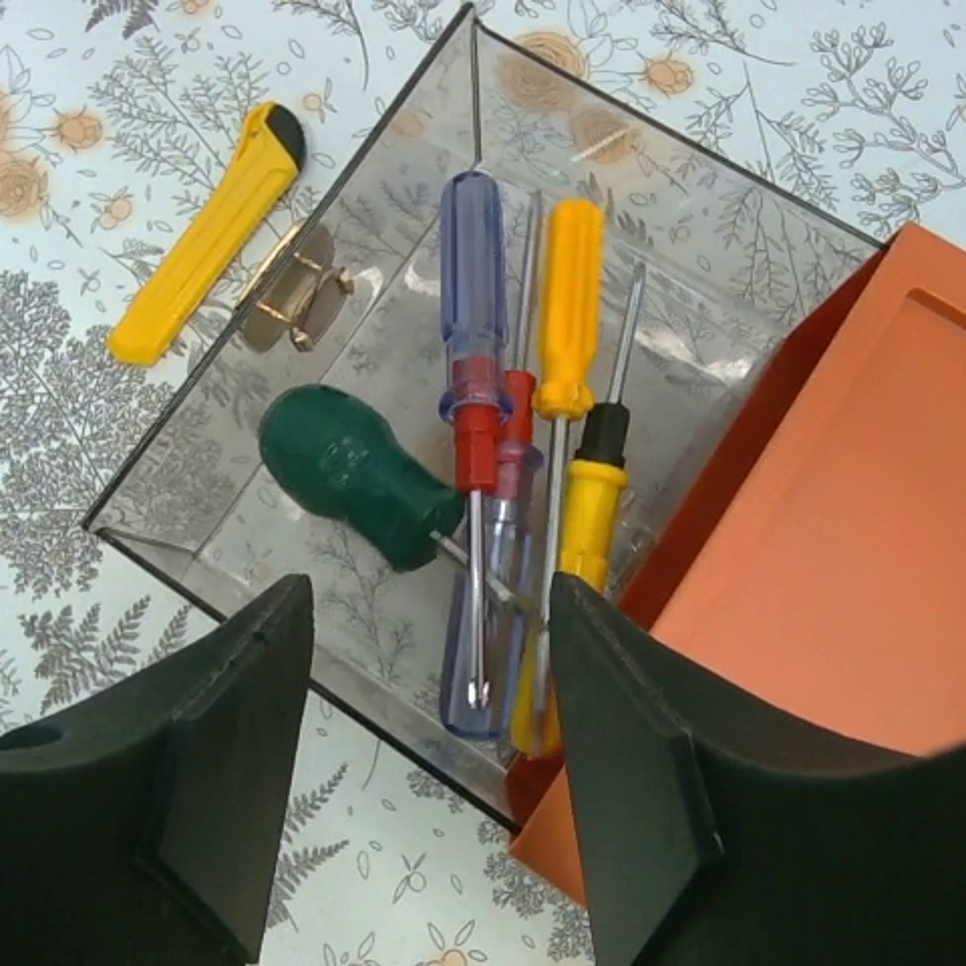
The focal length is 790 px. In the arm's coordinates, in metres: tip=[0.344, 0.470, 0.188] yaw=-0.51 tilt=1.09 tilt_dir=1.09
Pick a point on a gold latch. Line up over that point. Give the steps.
Gold latch: at (304, 300)
Going straight down, the gripper lands at: (444, 612)
Offset right in the picture ≈ -0.036 m
Offset up in the picture ≈ 0.081 m
Picture right, in the arm's axes = (cos(yaw), sin(yaw)) = (cos(-0.51), sin(-0.51)) = (0.873, -0.488)
Picture up, in the arm's axes = (-sin(yaw), cos(yaw)) = (0.488, 0.873)
Move = offset right × picture right + offset up × picture up = -0.036 × (0.873, -0.488) + 0.081 × (0.488, 0.873) = (0.008, 0.088) m
Target = tip + move = (0.344, 0.470) + (0.008, 0.088) = (0.352, 0.558) m
Distance to move = √(0.008² + 0.088²) = 0.088 m
Lined up before the move (within 0.02 m)? 0.088 ≥ 0.02, so no
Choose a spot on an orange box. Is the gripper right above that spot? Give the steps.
Orange box: at (868, 558)
Going straight down, the gripper lands at: (444, 612)
Offset right in the picture ≈ 0.091 m
Offset up in the picture ≈ 0.008 m
Picture right, in the arm's axes = (cos(yaw), sin(yaw)) = (cos(-0.51), sin(-0.51)) = (0.873, -0.488)
Picture up, in the arm's axes = (-sin(yaw), cos(yaw)) = (0.488, 0.873)
Move = offset right × picture right + offset up × picture up = 0.091 × (0.873, -0.488) + 0.008 × (0.488, 0.873) = (0.083, -0.037) m
Target = tip + move = (0.344, 0.470) + (0.083, -0.037) = (0.427, 0.433) m
Distance to move = √(0.083² + (-0.037)²) = 0.091 m
Lined up (within 0.02 m)? 0.091 ≥ 0.02, so no
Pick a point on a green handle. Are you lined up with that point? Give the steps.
Green handle: at (327, 447)
Going straight down, the gripper lands at: (444, 612)
Offset right in the picture ≈ -0.033 m
Offset up in the picture ≈ 0.047 m
Picture right, in the arm's axes = (cos(yaw), sin(yaw)) = (cos(-0.51), sin(-0.51)) = (0.873, -0.488)
Picture up, in the arm's axes = (-sin(yaw), cos(yaw)) = (0.488, 0.873)
Move = offset right × picture right + offset up × picture up = -0.033 × (0.873, -0.488) + 0.047 × (0.488, 0.873) = (-0.006, 0.057) m
Target = tip + move = (0.344, 0.470) + (-0.006, 0.057) = (0.338, 0.527) m
Distance to move = √((-0.006)² + 0.057²) = 0.057 m
Lined up (within 0.02 m)? 0.057 ≥ 0.02, so no
